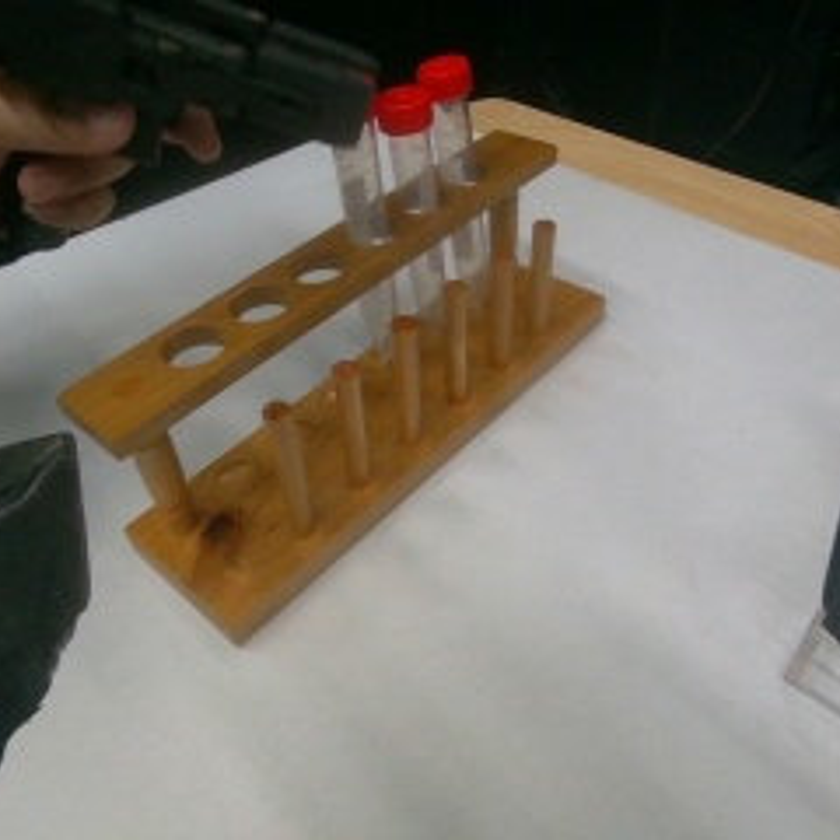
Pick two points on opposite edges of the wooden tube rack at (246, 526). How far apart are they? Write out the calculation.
True size ~ 20.8 cm
Opposite edges: (126, 531), (551, 273)
Apparent size = sqrt((551 - 126)**2 + (531 - 273)**2) = 497 px
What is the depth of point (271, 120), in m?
0.25
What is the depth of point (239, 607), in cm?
26.3
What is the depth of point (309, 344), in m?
0.40
